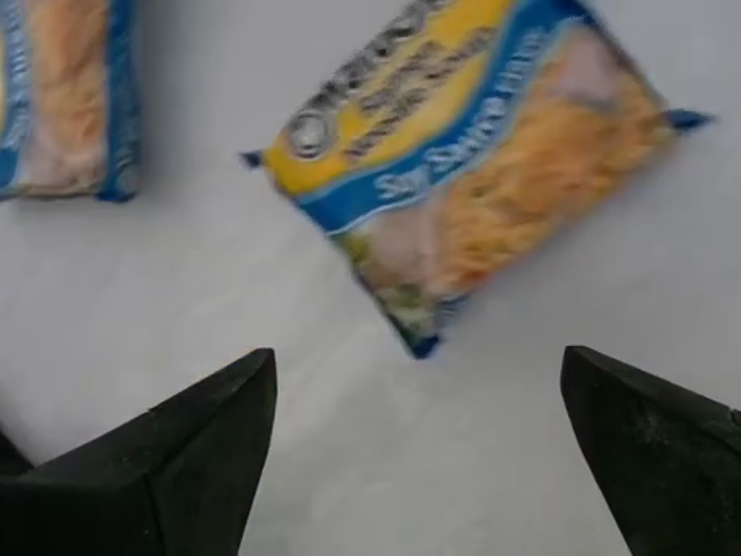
Say how the jaws should travel, in their own frame, to arrive at the packet at pixel (485,122). Answer in cm.

2.7 centimeters right, 4.8 centimeters up, 8.6 centimeters forward

